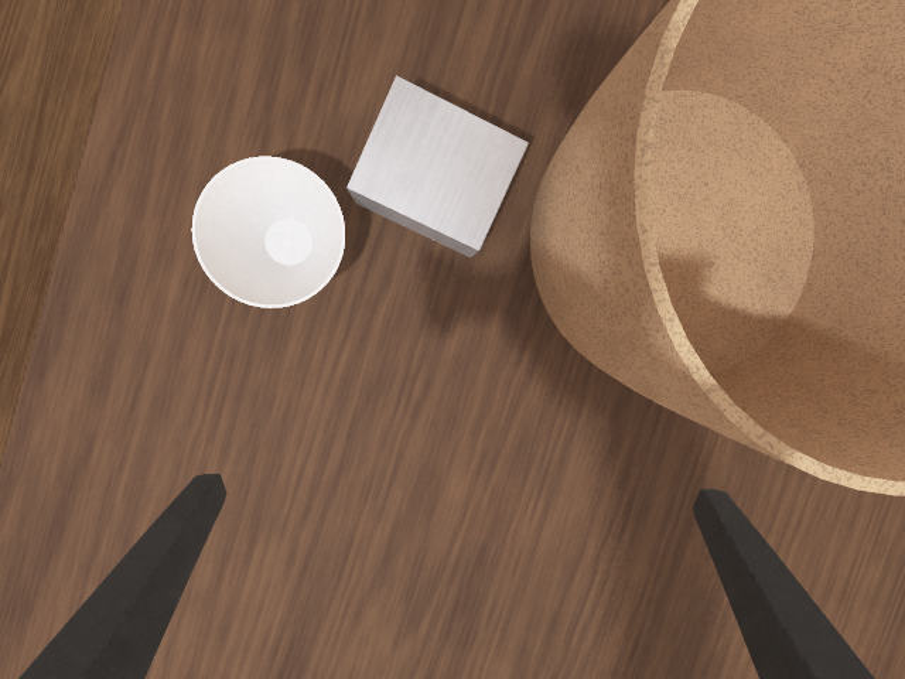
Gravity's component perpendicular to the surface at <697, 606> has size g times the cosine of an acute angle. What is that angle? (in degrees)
0 deg
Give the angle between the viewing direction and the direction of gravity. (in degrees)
7 deg
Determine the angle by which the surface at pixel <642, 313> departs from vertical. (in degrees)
0 deg
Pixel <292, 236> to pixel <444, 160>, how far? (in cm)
10.8 centimetres
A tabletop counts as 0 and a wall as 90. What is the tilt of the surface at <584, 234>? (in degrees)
89 deg
